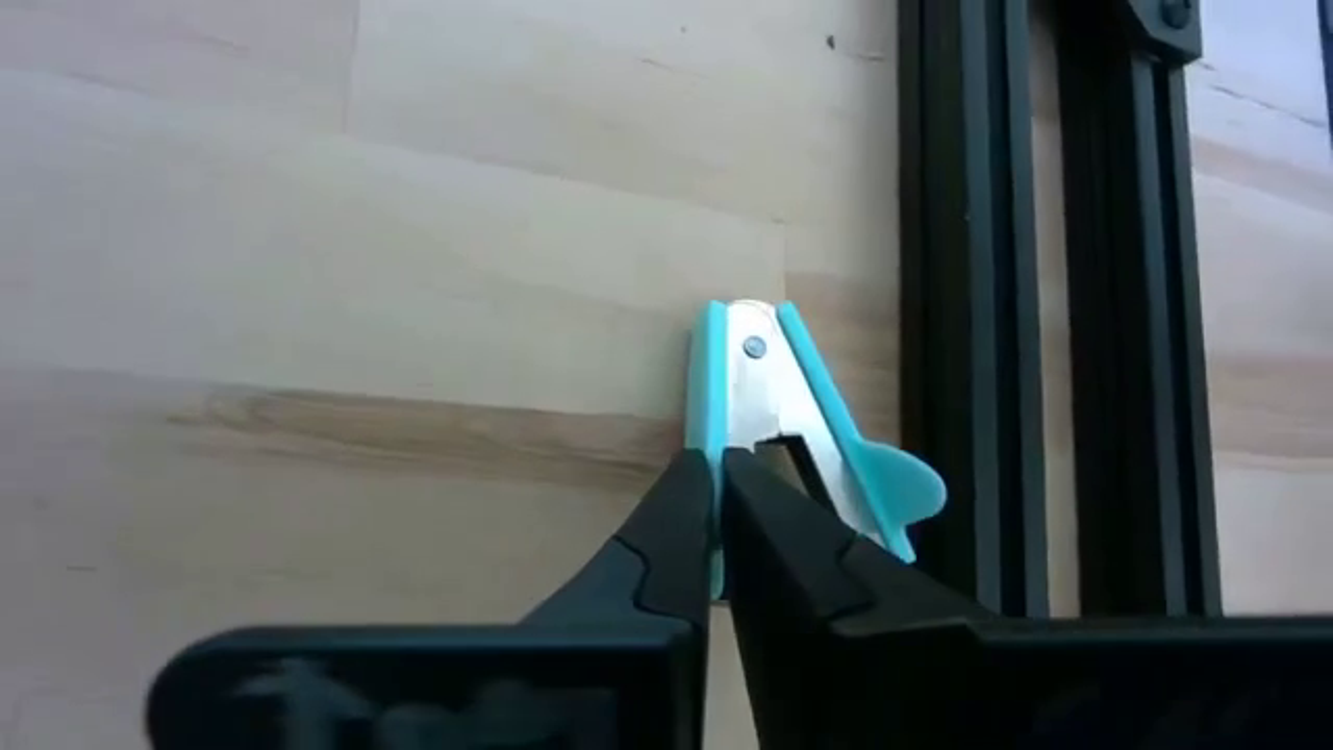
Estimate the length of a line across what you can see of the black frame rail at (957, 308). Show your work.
Real size ≈ 3.1 cm
Edges: (903, 310), (1038, 306)
Size in the image = √((1038 − 903)² + (310 − 306)²) = 135 px
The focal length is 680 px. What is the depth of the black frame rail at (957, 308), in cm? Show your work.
Distance = focal length × real size ÷ size in the image = 680 × 3.1 ÷ 135 = 15.6 cm
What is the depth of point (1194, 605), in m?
0.159
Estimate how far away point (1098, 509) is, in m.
0.168
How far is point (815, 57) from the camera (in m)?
0.168
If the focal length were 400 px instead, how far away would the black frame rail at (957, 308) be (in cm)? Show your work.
Distance = focal length × real size ÷ size in the image = 400 × 3.1 ÷ 135 = 9.2 cm
